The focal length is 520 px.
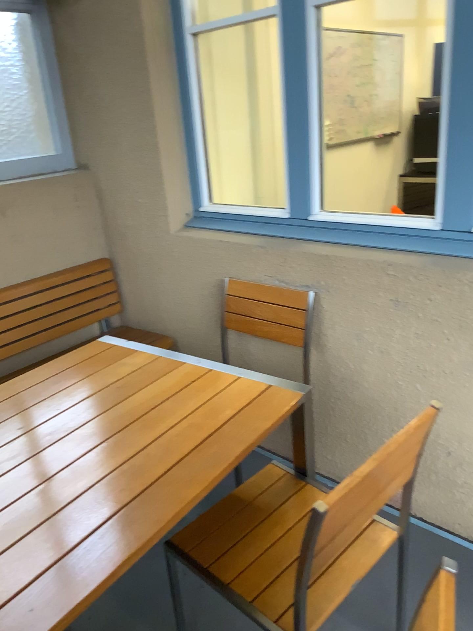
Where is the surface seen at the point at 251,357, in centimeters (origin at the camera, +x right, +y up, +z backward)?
(7, -22, -231)

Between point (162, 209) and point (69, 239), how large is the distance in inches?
22.4

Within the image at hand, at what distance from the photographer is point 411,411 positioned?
188 centimetres

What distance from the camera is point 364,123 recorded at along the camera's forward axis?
12.4 feet

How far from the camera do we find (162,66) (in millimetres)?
2254

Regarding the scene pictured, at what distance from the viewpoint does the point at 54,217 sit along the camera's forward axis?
102 inches

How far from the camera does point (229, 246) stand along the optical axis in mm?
2244

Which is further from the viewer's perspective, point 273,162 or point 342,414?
point 273,162

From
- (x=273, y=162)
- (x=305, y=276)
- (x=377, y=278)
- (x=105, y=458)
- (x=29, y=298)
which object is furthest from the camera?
(x=273, y=162)

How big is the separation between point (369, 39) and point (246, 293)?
255 centimetres

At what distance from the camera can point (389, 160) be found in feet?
13.4

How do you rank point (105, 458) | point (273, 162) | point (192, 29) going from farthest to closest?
point (273, 162), point (192, 29), point (105, 458)

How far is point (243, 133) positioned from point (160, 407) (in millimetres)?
1859

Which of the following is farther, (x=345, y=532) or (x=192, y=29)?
(x=192, y=29)

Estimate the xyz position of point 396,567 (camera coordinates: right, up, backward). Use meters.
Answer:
(0.46, -0.74, -1.50)

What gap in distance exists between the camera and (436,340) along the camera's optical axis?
1726mm

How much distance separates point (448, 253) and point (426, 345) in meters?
0.31

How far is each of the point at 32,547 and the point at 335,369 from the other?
51.4 inches

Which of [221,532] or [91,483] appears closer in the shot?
[91,483]

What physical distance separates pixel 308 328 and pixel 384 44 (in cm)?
275

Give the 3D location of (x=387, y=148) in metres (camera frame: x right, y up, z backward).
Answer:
(1.17, 1.24, -4.04)

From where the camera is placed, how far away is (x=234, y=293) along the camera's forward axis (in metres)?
2.17

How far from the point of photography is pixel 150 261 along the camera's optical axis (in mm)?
2627
